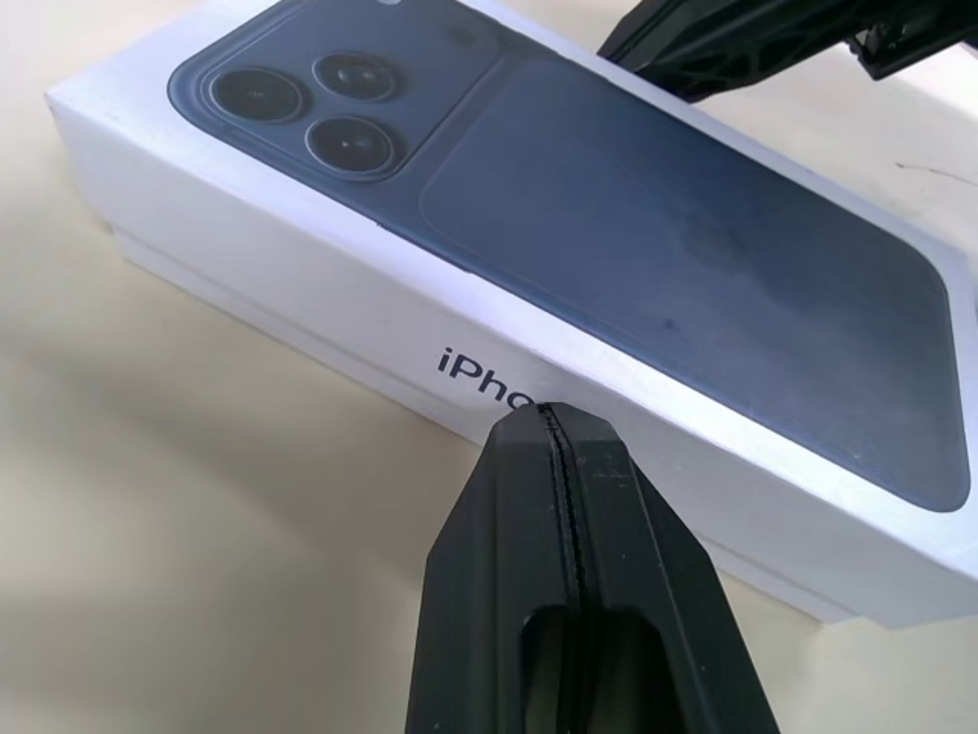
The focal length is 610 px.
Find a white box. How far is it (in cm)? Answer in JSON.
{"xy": [208, 217], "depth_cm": 9.4}
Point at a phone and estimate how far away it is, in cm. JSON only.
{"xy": [500, 156], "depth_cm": 10.9}
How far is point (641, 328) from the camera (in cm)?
9.7
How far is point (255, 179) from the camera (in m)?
0.090
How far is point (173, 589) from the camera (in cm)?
9.2
